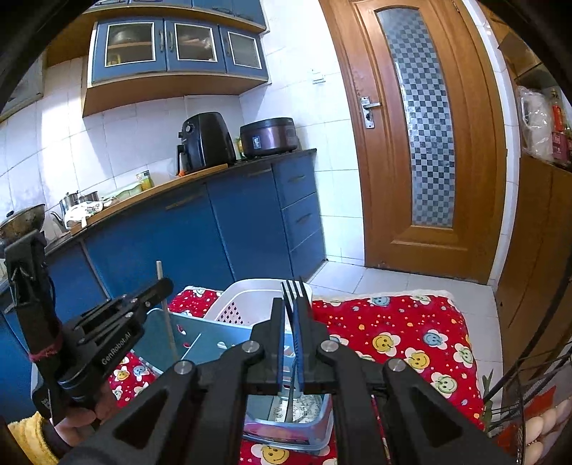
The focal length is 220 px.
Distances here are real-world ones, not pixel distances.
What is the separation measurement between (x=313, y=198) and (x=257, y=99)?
0.812 meters

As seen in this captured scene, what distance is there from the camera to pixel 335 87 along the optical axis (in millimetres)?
972

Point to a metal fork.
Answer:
(294, 286)

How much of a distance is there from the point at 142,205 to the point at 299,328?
0.636m

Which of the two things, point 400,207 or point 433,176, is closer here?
point 433,176

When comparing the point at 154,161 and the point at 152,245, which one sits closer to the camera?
the point at 152,245

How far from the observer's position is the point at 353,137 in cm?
107.5

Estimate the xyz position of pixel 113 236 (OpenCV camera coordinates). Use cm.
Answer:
(-48.7, -3.2, 47.2)

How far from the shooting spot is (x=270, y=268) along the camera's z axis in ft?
3.543

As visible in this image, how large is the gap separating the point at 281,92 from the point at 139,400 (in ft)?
4.996

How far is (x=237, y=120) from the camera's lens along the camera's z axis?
136.5 centimetres

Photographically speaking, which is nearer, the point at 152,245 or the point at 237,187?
the point at 152,245

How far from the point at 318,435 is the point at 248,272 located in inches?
33.30

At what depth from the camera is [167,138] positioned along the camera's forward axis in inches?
38.70

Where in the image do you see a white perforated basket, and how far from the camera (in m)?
(247,297), 0.331 m

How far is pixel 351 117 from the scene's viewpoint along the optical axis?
3.276 ft

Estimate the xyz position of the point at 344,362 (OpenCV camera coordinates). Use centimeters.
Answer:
(2.0, 4.0, 6.7)

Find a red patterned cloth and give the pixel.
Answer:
(404, 329)

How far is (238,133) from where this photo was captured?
140.0 cm

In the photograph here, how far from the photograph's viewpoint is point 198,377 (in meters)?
0.065
